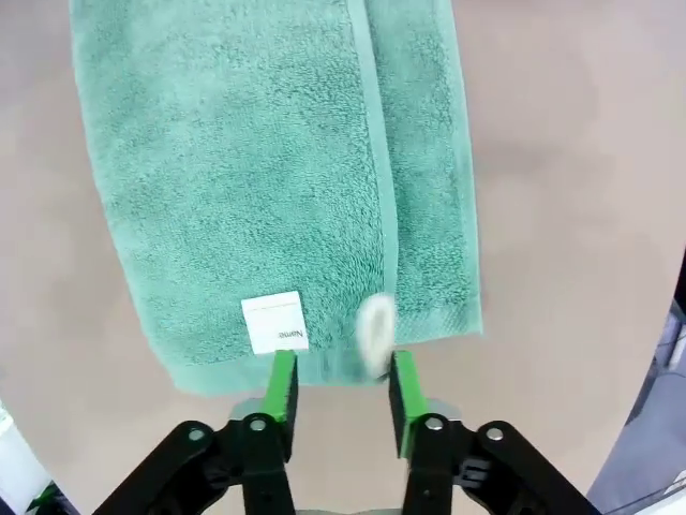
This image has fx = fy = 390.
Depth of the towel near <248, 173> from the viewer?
18.3cm or so.
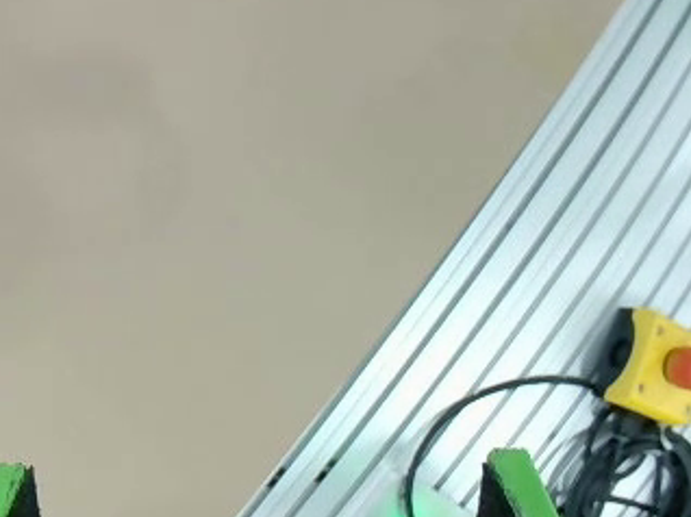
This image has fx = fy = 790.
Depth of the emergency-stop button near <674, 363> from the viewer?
58.7cm or so.
